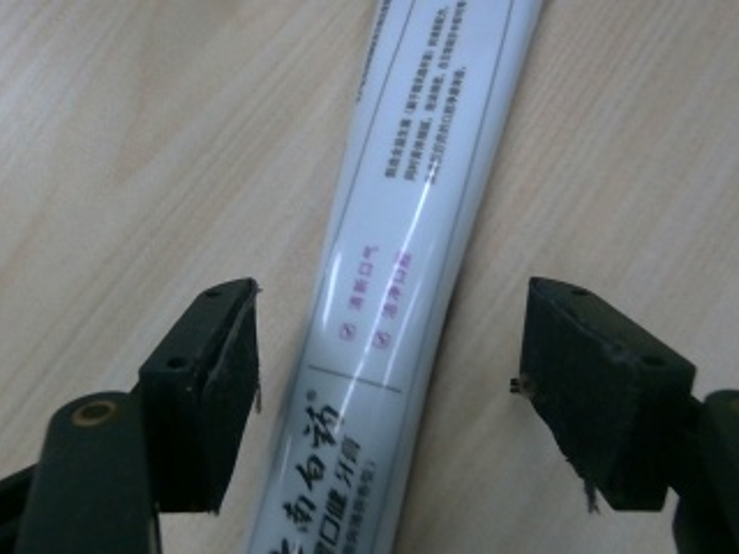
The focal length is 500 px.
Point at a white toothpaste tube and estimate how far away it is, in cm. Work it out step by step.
Location: (446, 51)
Edge pixels: (325, 259), (450, 290)
Apparent span = sqrt((450 - 325)^2 + (290 - 259)^2) = 129 px
Physical span: about 2.8 cm
Depth = focal length * physical span / apparent span = 500 * 2.8 / 129 = 10.9 cm
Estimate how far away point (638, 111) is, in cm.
12.8
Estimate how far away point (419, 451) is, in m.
0.119
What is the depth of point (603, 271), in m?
0.122
